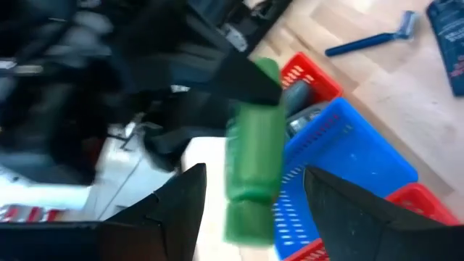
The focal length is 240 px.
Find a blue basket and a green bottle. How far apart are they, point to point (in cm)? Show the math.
Blue basket: at (338, 145), depth ≈ 28.4 cm
Green bottle: at (257, 127), depth ≈ 10.5 cm
Gap across the image ≈ 11.9 cm
Depth gap = 28.4 - 10.5 = 17.9 cm
Straight-line distance = √(gap across the image² + depth gap²) = √(11.9² + 17.9²) = 21.5 cm
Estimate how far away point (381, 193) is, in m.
0.232
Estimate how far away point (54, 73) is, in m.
0.115
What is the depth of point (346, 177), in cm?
26.4
